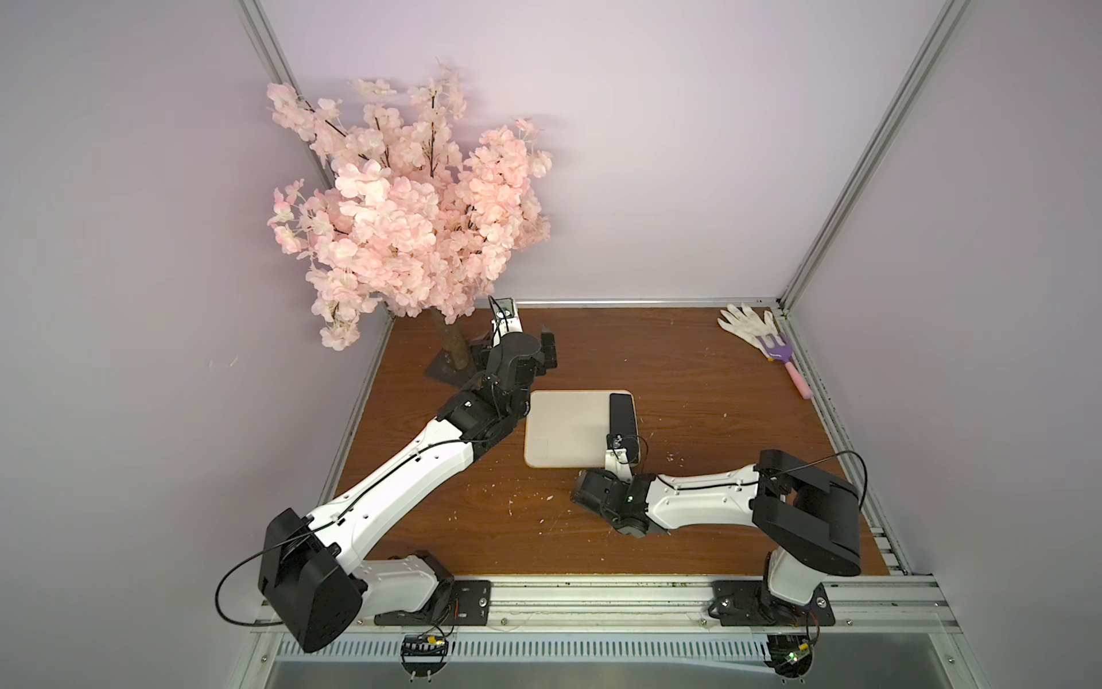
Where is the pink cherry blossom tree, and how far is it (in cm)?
(407, 203), 55.8 cm
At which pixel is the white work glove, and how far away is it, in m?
(743, 324), 1.179 m
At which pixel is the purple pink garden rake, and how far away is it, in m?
(782, 351), 1.111 m
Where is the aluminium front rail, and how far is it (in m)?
(522, 602), 0.767 m
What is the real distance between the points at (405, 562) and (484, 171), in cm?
63.6
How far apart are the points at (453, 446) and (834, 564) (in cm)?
44.4
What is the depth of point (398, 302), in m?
0.712
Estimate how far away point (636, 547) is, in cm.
81.1
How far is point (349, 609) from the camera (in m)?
0.440
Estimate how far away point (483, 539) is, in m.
0.831
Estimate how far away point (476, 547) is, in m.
0.821
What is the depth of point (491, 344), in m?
0.678
